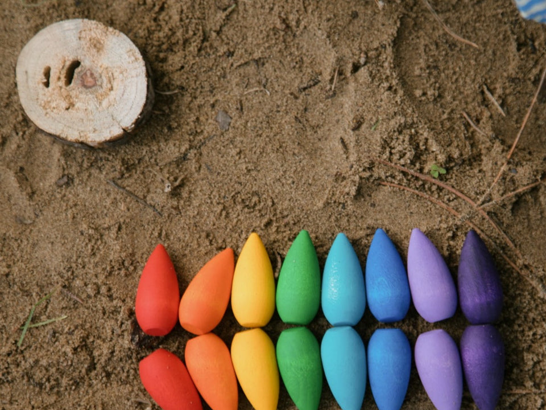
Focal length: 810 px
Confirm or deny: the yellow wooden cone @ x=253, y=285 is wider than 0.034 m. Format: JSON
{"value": false}

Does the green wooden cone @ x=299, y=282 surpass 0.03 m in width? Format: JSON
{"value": false}

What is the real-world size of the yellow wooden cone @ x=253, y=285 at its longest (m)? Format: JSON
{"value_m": 0.038}

